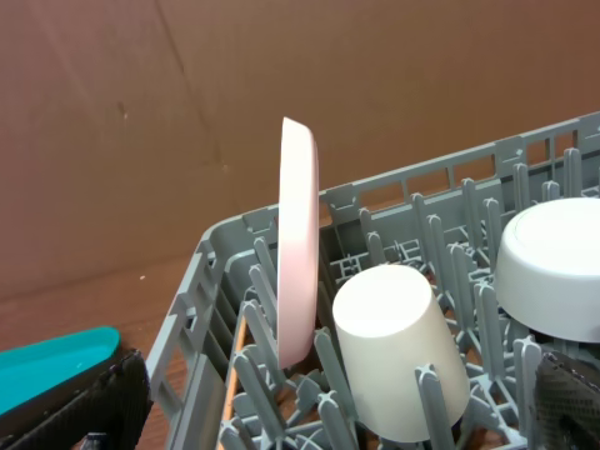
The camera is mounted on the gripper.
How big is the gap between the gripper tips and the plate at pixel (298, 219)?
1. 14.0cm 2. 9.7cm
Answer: 1
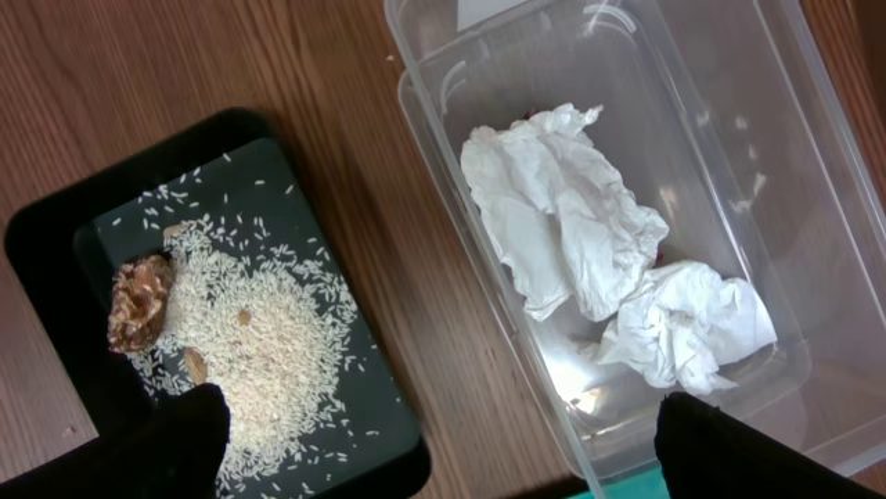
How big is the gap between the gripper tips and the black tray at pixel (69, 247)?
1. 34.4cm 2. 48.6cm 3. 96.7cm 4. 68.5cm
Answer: 1
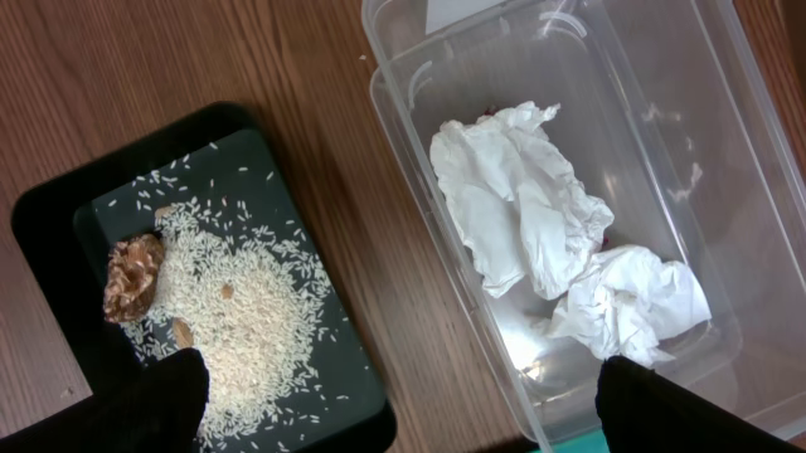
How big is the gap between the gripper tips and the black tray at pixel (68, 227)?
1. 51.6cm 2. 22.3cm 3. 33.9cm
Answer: 3
